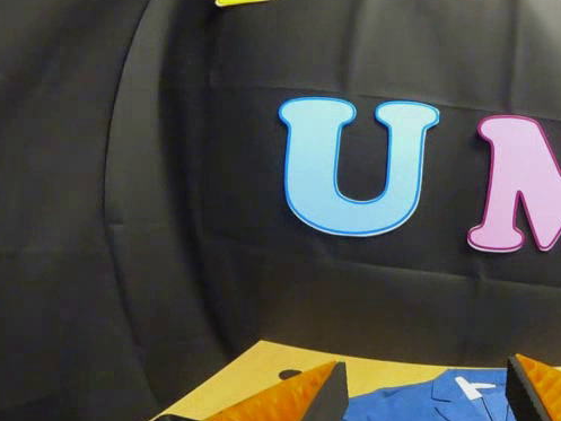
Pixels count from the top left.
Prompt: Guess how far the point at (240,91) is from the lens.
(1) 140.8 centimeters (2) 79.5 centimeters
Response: (2) 79.5 centimeters

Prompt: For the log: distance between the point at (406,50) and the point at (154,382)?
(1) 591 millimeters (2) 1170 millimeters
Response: (2) 1170 millimeters

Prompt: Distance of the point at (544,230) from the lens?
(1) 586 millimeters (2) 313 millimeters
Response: (1) 586 millimeters

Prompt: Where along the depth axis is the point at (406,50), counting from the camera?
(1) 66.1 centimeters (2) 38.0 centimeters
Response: (1) 66.1 centimeters

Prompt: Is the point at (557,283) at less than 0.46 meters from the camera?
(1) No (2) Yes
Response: (1) No

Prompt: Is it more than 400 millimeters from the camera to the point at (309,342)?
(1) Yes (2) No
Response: (1) Yes

